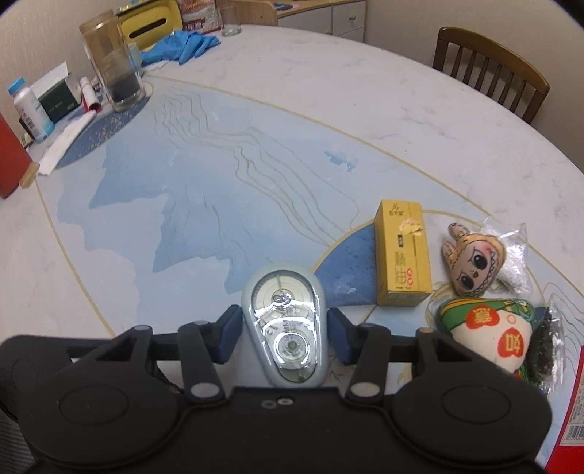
What distance separates the surface at [471, 276] from the camera (centimeters)? approximately 15.9 cm
Give me the depth of the surface at [423, 245]. In centimeters, please. approximately 16.7 cm
Please tell me the depth of the surface at [388, 264] as seen from the camera. In centimeters, please. approximately 16.4 cm
Find out if the surface at [480, 174] is farther than 10 cm from the camera yes
Is it the surface at [473, 162] or the surface at [135, 143] that's farther from the camera? the surface at [135, 143]
Work out how far the surface at [285, 140] is from the camera's viewpoint. In centimeters, please. approximately 26.9 cm
